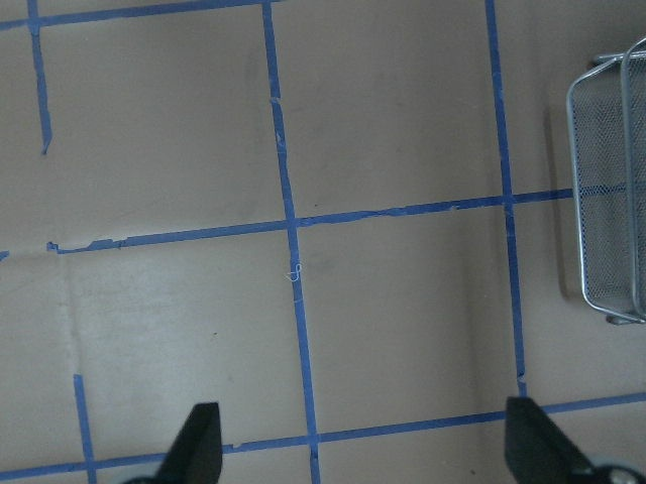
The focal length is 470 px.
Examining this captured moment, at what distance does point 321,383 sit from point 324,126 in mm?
278

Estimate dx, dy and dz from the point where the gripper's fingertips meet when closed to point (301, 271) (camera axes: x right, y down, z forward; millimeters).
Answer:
(-37, -26, 346)

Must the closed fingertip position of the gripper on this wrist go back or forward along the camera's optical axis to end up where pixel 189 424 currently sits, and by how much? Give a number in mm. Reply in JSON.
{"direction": "back", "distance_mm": 30}

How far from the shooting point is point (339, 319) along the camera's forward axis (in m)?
0.511

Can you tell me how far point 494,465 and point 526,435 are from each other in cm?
46.2

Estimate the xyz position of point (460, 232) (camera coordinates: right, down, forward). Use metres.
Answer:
(0.147, -0.011, 0.510)

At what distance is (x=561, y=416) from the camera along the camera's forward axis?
525 mm

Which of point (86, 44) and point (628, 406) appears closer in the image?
point (86, 44)

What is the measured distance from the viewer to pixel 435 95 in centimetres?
50.0

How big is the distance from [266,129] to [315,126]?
51 millimetres

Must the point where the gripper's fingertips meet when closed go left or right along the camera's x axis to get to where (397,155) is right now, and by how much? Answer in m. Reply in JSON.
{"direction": "right", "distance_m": 0.065}

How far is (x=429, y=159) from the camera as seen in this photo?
19.85 inches

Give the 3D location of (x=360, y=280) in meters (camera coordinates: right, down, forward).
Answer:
(0.039, 0.042, 0.509)

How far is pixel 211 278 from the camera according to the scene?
50.3 cm

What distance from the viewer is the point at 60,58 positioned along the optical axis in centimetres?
48.5

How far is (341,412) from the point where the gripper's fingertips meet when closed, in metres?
0.379

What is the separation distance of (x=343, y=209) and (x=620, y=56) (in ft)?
1.079

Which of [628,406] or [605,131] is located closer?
[605,131]

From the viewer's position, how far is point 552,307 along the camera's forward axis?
51.8 cm

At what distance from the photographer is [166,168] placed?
19.49 inches

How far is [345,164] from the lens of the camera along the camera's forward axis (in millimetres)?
501

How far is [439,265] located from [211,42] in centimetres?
33.8

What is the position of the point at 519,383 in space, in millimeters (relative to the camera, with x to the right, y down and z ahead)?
(216, 158, 522)

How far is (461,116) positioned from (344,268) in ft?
0.676
